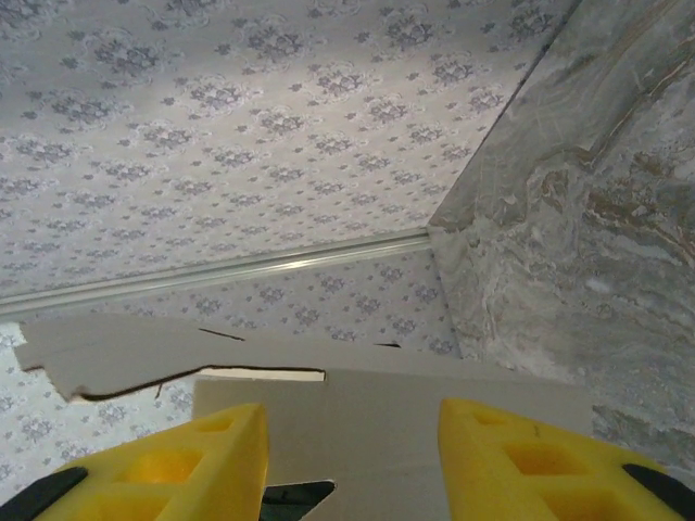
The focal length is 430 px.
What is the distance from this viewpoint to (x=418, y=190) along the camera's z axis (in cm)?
74.5

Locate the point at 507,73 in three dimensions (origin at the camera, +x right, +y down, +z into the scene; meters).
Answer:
(0.186, -0.220, 0.494)

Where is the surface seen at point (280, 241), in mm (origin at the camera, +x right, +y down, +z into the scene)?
(-134, -39, 837)

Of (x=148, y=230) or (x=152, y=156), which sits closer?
(x=152, y=156)

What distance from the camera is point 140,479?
6.8 cm

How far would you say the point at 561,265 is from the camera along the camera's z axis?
0.495 metres

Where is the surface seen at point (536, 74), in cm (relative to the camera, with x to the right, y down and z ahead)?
(21.5, -21.4, 48.1)

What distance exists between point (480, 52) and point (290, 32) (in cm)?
20.8

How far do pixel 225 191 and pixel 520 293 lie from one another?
0.447m

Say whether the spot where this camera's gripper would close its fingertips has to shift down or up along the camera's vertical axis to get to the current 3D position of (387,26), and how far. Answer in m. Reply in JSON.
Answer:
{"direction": "up", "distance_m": 0.256}

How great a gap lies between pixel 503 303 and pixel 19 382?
34.83 inches

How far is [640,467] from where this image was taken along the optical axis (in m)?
0.062

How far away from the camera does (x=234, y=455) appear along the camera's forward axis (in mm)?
71

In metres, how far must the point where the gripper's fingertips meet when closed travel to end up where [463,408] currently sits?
0.024

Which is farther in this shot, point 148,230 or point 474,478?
point 148,230

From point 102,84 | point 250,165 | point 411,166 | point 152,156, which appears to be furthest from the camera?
point 411,166

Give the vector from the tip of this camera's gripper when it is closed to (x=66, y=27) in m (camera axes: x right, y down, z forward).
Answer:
(-0.224, -0.220, 0.239)

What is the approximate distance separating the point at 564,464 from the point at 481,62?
485mm

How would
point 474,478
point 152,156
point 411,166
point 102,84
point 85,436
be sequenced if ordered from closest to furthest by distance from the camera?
point 474,478, point 102,84, point 152,156, point 411,166, point 85,436

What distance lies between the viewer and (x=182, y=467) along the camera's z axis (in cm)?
7.2

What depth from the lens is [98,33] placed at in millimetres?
341

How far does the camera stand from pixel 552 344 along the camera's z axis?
541 mm

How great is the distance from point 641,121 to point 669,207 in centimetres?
7.8

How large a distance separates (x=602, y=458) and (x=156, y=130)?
50.3 centimetres

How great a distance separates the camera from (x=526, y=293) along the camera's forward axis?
0.581 m

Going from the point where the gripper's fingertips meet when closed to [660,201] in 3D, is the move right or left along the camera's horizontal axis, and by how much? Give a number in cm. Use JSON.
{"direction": "right", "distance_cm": 26.2}

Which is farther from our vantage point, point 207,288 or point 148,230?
point 207,288
